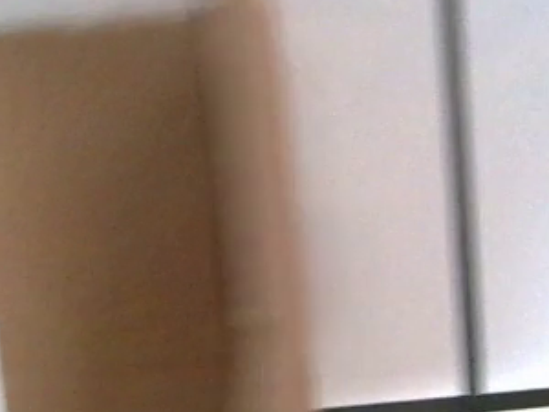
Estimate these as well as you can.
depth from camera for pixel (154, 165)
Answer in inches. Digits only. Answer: 5
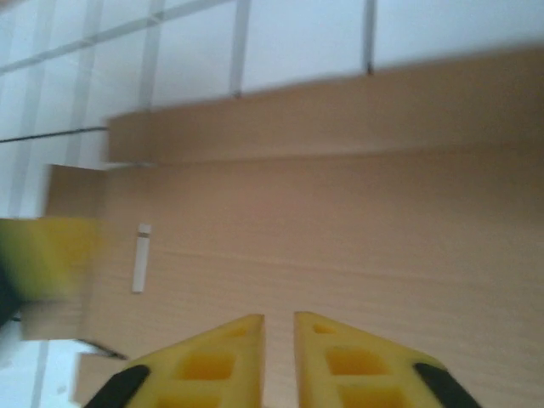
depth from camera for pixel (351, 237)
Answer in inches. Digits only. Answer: 8
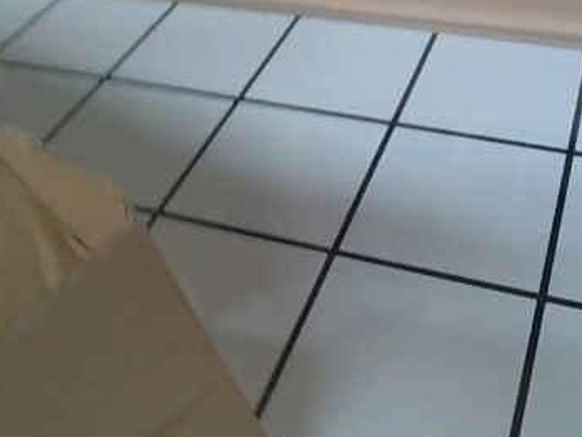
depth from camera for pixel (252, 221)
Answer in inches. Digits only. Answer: 13
